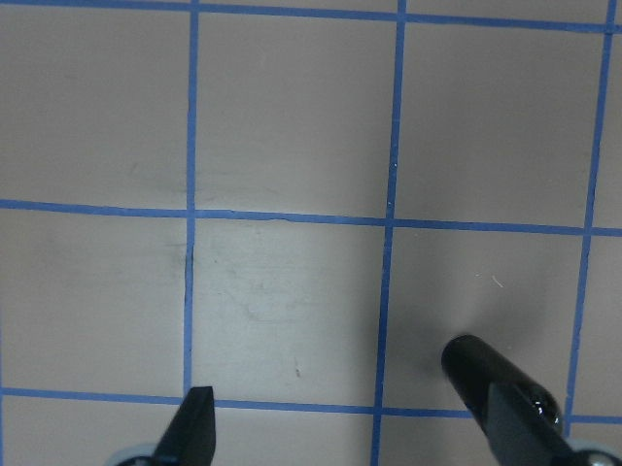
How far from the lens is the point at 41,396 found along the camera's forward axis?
1.852ft

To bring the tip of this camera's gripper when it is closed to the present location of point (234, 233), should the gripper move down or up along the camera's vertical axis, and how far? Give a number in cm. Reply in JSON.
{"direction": "up", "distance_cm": 5.7}

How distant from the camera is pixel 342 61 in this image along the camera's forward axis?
0.53 meters

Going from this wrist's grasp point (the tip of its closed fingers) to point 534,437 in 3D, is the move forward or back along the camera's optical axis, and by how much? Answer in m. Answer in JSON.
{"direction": "back", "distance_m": 0.046}

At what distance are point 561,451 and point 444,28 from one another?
1.682 ft

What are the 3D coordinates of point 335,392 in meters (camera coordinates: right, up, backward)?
(0.026, -0.201, -0.563)

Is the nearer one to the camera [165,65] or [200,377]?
[165,65]

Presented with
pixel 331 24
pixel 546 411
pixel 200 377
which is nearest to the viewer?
pixel 546 411

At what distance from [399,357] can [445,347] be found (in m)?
0.06

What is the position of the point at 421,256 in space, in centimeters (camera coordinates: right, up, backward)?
(12.9, -3.0, -54.7)

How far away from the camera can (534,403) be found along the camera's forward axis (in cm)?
39.8

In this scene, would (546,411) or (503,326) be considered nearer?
(546,411)

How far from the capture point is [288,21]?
0.52m

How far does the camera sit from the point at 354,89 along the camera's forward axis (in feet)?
1.74

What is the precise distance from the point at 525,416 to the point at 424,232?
0.43 m

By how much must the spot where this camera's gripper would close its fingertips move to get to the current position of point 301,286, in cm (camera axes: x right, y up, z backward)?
(-2.8, -0.9, -39.1)

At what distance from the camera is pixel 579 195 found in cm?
54.0

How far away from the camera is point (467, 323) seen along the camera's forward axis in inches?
21.85

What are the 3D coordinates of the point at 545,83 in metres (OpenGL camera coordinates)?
(0.271, 0.176, -0.528)

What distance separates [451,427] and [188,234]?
40.8 centimetres

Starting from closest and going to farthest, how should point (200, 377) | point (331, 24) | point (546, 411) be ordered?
1. point (546, 411)
2. point (331, 24)
3. point (200, 377)

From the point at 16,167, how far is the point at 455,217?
53.2 centimetres

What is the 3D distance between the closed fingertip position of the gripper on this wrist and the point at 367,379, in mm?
424

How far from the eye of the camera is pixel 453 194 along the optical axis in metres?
0.54

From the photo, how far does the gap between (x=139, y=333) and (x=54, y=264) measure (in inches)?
5.22

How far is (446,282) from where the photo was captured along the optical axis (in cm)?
55.0
